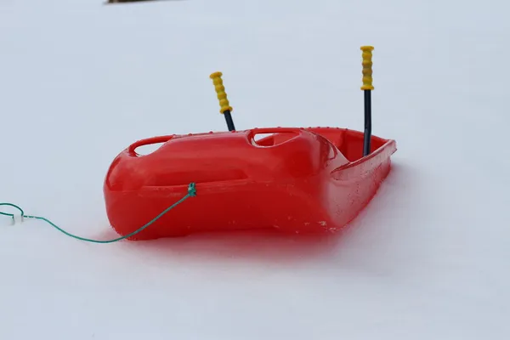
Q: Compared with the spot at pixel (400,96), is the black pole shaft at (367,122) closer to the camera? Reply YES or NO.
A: YES
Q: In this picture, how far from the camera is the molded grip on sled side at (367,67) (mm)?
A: 2449 mm
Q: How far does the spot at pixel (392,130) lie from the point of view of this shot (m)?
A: 3.123 m
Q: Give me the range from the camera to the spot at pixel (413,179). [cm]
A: 264.9 cm
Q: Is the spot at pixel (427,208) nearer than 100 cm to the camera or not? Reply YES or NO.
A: NO
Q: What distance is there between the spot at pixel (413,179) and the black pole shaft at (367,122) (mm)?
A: 213 mm
